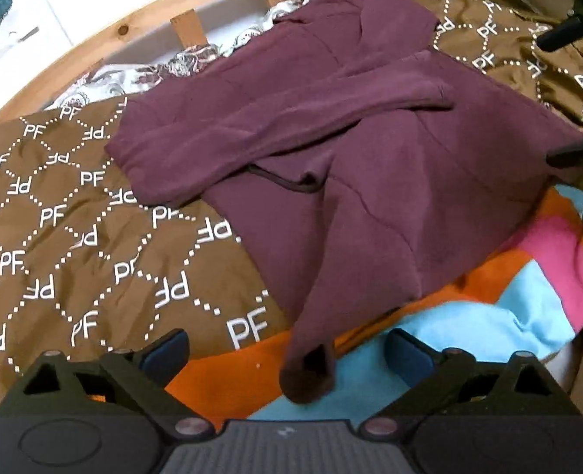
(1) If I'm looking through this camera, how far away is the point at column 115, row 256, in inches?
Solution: 11.3 in.
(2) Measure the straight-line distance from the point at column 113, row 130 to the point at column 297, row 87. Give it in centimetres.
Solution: 26.8 cm.
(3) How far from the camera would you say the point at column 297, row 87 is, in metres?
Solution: 0.368 m.
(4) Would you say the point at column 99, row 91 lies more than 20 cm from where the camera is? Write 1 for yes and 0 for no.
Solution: 1
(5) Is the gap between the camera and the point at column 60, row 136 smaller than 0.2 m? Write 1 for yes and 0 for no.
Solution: 0
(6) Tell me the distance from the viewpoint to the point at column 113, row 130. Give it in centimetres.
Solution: 40.1 cm.
